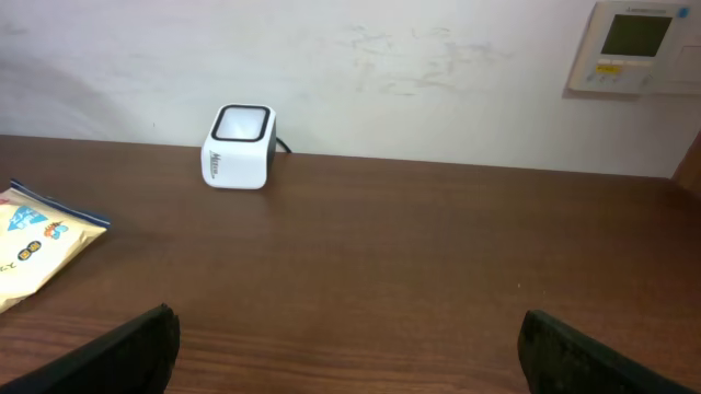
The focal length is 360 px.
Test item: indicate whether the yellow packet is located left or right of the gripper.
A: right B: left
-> B
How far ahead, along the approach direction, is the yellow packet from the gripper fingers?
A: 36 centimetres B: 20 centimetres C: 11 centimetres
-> B
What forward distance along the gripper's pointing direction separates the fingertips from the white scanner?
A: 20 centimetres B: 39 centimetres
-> B
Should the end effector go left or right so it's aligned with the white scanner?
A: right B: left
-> B
